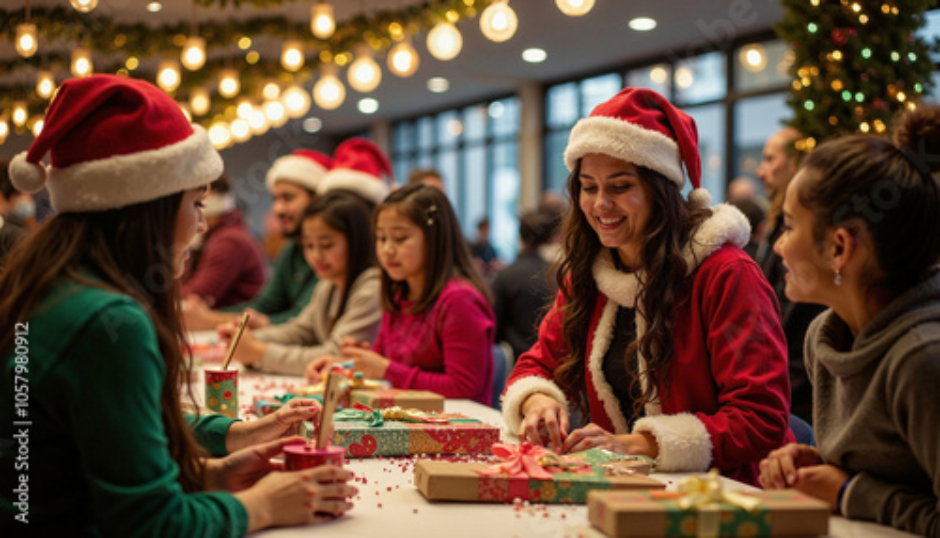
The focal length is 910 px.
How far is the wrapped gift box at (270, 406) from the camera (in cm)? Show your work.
Edge pixels: (253, 404), (283, 404)
Real size ~ 8.2 cm
Apparent size = 283 - 253 = 30 px
Depth = focal length * real size / apparent size = 910 * 8.2 / 30 = 248.7 cm
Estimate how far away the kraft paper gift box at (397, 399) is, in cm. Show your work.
Edge pixels: (349, 397), (444, 401)
Real size ~ 26.0 cm
Apparent size = sqrt((444 - 349)**2 + (401 - 397)**2) = 95 px
Depth = focal length * real size / apparent size = 910 * 26.0 / 95 = 249.1 cm
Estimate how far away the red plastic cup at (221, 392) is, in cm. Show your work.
Edge pixels: (219, 367), (220, 414)
Real size ~ 12.3 cm
Apparent size = sqrt((220 - 219)**2 + (414 - 367)**2) = 47 px
Depth = focal length * real size / apparent size = 910 * 12.3 / 47 = 238.1 cm
